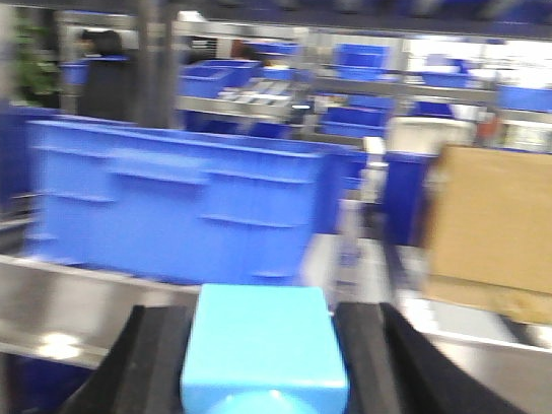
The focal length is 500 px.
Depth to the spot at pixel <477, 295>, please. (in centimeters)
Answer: 58.5
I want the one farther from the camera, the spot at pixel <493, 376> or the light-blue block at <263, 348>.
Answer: spot at pixel <493, 376>
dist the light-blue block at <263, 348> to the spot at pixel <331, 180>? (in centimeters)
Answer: 68.0
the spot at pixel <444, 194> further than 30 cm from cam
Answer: yes
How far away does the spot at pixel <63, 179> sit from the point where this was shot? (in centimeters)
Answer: 57.8
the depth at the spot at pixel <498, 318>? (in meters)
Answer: 0.577
